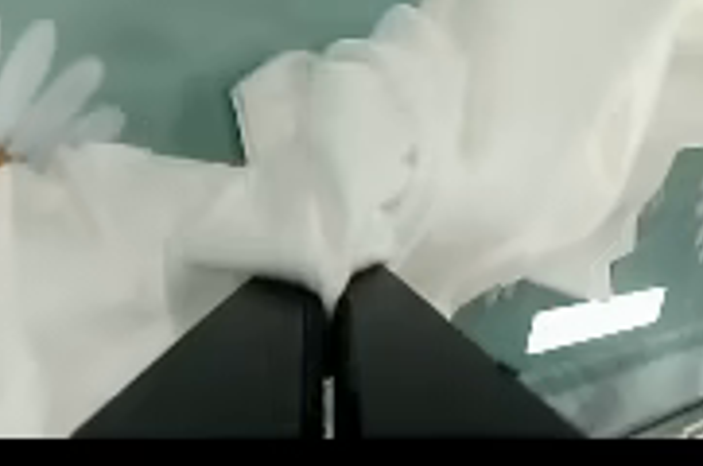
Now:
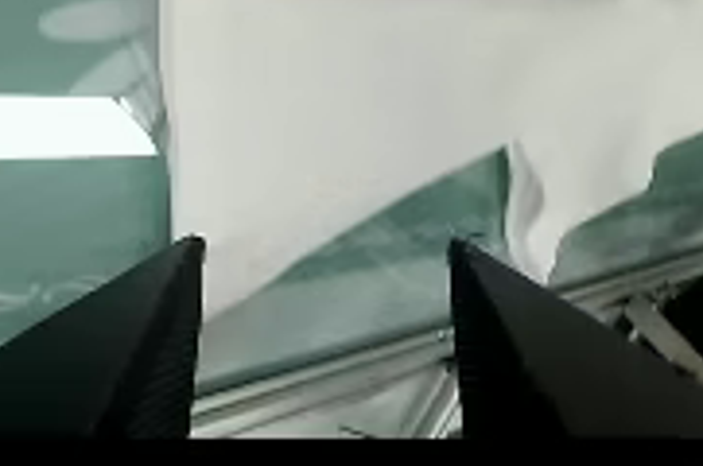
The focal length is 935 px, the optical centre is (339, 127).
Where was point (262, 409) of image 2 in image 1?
out of view
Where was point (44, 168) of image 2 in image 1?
out of view
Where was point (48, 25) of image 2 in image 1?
out of view
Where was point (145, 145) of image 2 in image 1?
out of view
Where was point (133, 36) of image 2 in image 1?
out of view
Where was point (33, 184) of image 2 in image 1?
out of view
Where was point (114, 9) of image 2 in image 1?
out of view
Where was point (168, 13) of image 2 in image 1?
out of view
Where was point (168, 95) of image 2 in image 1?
out of view
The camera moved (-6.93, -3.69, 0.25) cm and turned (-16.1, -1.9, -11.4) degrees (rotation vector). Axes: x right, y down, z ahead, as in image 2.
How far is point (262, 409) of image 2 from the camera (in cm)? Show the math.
In image 1: out of view, so can't triangulate
Depth: about 41.4 cm
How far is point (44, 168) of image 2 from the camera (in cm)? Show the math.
In image 1: out of view, so can't triangulate
Depth: about 26.6 cm
